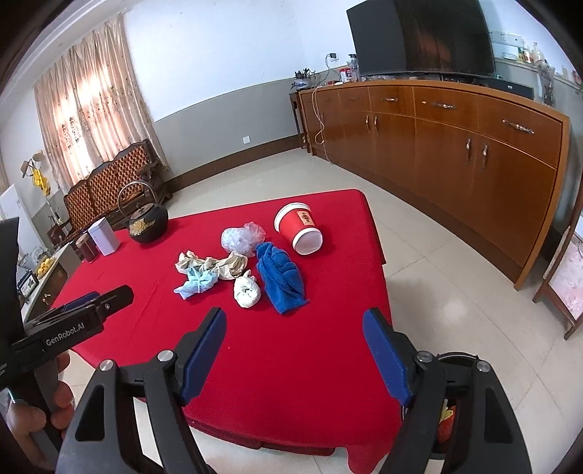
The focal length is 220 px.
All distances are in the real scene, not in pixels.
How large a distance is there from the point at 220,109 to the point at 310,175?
149.3 cm

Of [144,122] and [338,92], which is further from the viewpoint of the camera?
[144,122]

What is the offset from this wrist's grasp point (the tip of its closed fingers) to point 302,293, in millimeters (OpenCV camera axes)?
(12, 24, 190)

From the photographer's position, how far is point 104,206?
6.789 ft

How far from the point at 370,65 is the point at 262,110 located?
157.4 cm

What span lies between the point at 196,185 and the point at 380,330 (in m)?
2.913

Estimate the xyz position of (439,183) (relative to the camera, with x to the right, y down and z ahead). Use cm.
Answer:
(74.8, -34.7, 92.9)

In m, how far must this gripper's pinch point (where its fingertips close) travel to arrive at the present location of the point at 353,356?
0.151

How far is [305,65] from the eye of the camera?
2146mm

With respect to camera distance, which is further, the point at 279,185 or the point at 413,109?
the point at 279,185

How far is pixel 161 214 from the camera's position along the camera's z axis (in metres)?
0.590

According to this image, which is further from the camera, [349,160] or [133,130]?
[133,130]

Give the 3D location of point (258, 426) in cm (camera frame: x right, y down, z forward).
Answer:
(-3.9, 19.3, 18.9)

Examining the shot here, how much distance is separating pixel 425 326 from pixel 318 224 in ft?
1.874

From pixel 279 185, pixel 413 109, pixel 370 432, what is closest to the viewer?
pixel 370 432

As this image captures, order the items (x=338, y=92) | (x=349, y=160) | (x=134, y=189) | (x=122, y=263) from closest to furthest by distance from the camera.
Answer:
(x=122, y=263)
(x=338, y=92)
(x=349, y=160)
(x=134, y=189)

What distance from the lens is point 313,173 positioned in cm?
195.7

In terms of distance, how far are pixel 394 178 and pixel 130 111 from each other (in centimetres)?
295.3

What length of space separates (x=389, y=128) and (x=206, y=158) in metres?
2.250

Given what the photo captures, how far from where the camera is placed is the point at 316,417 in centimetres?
18.7

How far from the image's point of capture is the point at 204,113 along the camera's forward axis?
2173 millimetres

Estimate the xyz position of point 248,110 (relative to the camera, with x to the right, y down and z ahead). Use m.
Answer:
(-0.553, -1.737, 2.333)

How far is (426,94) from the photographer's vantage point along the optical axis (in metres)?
0.720

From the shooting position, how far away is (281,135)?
8.760 ft

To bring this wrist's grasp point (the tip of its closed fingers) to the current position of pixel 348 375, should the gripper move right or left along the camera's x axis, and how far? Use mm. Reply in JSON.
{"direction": "right", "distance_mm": 61}

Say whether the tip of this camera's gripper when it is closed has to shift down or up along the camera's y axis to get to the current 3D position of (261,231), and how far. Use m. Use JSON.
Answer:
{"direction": "up", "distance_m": 0.075}

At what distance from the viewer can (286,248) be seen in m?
0.419
